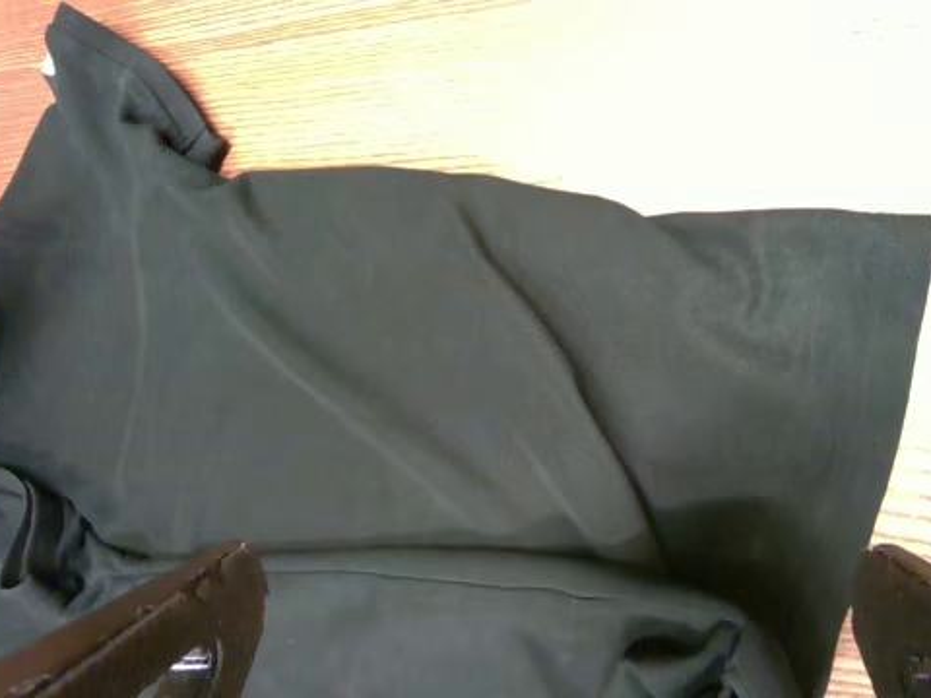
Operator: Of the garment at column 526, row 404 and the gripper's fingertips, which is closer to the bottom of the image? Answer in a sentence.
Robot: The gripper's fingertips are nearer the bottom of the image than the garment at column 526, row 404.
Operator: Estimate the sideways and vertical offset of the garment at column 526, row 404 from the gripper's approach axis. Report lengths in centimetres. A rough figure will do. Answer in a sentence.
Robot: It's 2 centimetres to the left and 8 centimetres down.
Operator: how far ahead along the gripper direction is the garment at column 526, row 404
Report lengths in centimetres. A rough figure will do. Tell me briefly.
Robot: 19 centimetres or so.
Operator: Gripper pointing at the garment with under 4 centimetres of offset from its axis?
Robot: no
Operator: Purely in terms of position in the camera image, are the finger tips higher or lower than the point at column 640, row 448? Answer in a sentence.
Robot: The finger tips are lower in the camera image.
